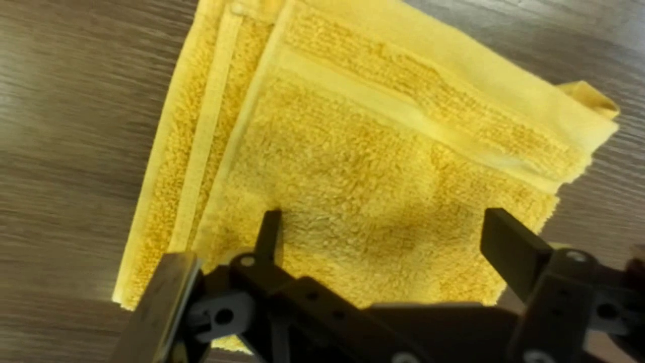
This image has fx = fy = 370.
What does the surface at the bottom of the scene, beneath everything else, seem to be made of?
It seems to be made of wood or a wood-look laminate with a visible grain.

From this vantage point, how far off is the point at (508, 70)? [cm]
15.4 centimetres

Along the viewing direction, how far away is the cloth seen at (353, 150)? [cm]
15.6 centimetres

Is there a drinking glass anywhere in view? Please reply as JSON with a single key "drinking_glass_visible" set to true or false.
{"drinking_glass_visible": false}

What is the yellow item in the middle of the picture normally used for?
It is normally used for drying or wiping things, such as hands or surfaces.

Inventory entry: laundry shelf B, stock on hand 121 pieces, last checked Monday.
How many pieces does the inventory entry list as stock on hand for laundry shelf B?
The entry lists 121 pieces on hand.

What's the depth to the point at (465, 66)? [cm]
15.2 centimetres

